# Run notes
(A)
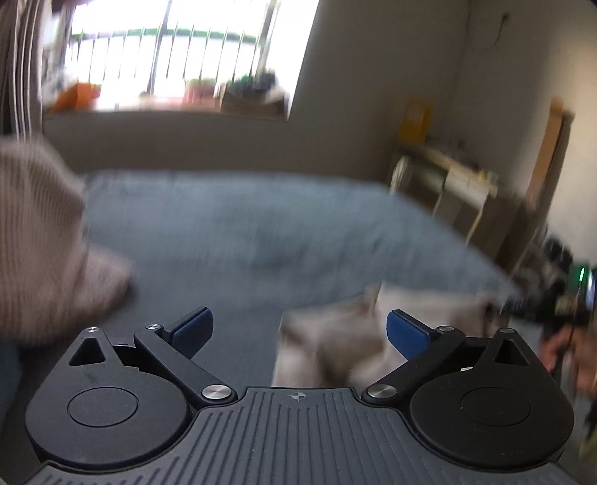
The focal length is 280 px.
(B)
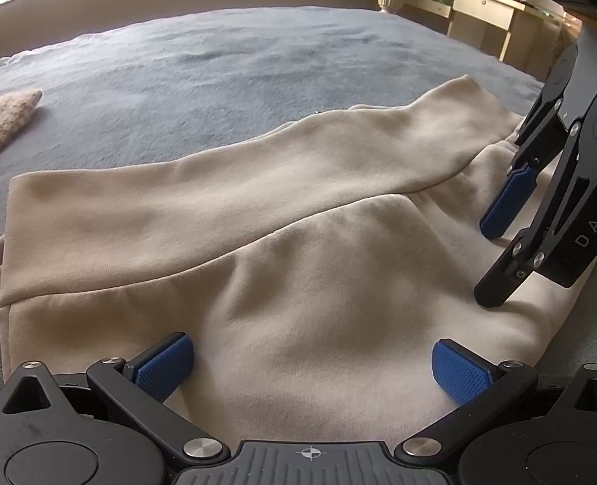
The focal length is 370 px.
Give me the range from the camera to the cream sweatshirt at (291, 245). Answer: 17.4 cm.
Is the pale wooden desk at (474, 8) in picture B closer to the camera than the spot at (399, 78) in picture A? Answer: Yes.
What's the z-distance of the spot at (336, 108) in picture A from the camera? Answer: 139.2 cm.
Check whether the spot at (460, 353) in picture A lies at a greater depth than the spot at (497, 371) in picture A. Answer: Yes.
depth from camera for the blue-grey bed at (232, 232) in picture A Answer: 51.9 cm.
